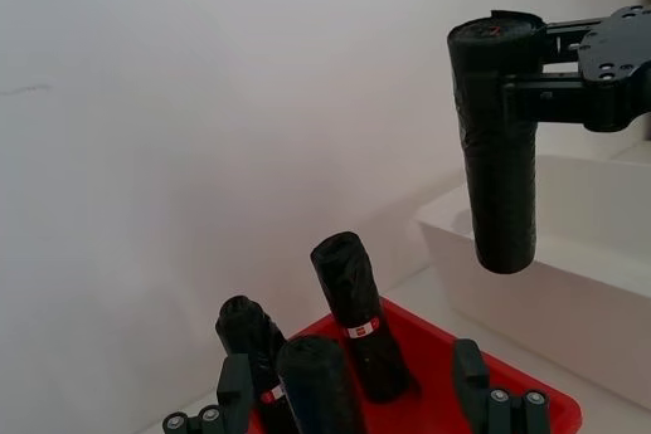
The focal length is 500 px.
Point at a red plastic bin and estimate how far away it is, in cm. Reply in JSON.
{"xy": [419, 430], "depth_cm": 41.2}
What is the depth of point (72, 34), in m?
0.42
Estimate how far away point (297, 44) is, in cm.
51.5
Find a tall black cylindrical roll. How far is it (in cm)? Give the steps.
Pixel: (341, 261)
Opposite edges: (341, 326), (382, 310)
Size in the image = √((382 - 341)² + (326 - 310)²) = 44 px
True size ≈ 3.7 cm
Distance = focal length × true size / size in the image = 500 × 3.7 / 44 = 42.0 cm
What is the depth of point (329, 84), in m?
0.54
